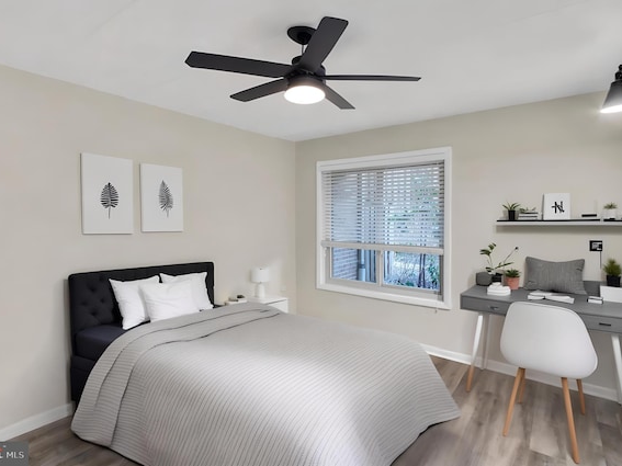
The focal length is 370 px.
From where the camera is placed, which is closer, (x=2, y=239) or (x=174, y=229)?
(x=2, y=239)

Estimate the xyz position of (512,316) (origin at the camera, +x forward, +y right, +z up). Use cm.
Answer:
(245, 131, -54)

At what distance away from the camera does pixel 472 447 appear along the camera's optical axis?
2331mm

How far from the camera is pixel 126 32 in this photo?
2070 millimetres

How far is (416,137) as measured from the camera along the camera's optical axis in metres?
3.99

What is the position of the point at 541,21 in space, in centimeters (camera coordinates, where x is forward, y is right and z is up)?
(199, 122, 112)

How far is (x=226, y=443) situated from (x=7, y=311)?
1.88 metres

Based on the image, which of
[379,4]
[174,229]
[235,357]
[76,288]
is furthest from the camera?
[174,229]

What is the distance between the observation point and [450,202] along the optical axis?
12.3ft

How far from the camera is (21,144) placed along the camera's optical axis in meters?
2.54

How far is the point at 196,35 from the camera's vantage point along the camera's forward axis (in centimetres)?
211

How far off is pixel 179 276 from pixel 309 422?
2098mm

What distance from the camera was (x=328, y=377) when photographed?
196 cm

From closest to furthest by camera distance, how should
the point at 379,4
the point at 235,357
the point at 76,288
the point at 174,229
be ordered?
the point at 379,4
the point at 235,357
the point at 76,288
the point at 174,229

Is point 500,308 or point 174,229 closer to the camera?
point 500,308

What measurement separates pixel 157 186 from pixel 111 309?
1133 mm

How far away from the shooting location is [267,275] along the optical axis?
4.24 meters

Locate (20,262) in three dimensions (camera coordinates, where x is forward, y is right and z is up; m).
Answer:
(2.53, -2.01, -0.20)

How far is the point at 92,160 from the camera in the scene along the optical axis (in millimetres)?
2892

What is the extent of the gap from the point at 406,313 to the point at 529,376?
1.24 meters

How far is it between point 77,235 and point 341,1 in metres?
2.47

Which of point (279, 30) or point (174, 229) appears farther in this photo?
point (174, 229)

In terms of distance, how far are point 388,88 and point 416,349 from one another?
6.53 ft
